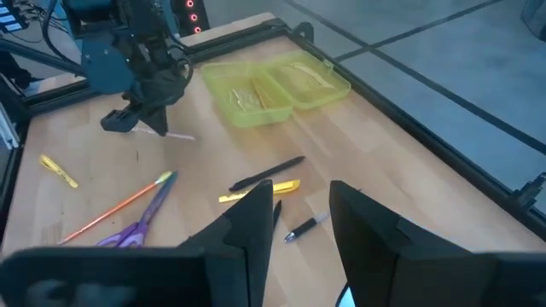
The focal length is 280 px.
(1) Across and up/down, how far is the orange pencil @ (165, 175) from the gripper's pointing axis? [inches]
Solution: 8.1 inches left and 6.3 inches down
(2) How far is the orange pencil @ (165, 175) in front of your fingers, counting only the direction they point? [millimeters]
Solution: 362 millimeters
